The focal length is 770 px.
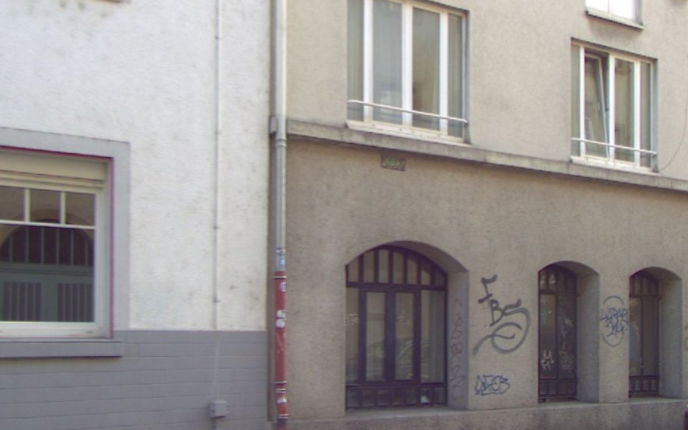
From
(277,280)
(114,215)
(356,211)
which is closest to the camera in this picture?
(114,215)

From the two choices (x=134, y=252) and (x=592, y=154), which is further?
(x=592, y=154)

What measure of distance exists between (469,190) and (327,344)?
8.75 feet

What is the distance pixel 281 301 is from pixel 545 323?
13.8 feet

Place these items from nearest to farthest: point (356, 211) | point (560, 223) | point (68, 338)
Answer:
point (68, 338), point (356, 211), point (560, 223)

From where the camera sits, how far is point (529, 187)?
9.93 metres

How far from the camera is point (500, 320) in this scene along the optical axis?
31.1 ft

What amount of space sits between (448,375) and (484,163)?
8.27 ft

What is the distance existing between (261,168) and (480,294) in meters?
3.17

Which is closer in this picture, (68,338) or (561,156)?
(68,338)

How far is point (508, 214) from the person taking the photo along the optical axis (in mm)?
9707

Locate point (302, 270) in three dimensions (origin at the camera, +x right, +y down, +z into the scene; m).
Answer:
(-0.45, 0.56, 8.07)

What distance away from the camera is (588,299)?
34.2 ft

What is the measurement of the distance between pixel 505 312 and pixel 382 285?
64.6 inches

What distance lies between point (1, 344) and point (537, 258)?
6449 millimetres

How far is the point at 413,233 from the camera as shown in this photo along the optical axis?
352 inches

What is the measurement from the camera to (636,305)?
11684 mm

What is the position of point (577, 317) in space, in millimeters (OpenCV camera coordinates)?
(3185, 1354, 10492)

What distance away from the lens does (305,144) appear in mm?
8274

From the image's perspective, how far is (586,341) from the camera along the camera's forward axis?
1036 cm

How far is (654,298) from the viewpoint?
11.5 metres

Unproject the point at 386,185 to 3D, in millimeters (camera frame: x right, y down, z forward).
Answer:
(475, -312, 8775)
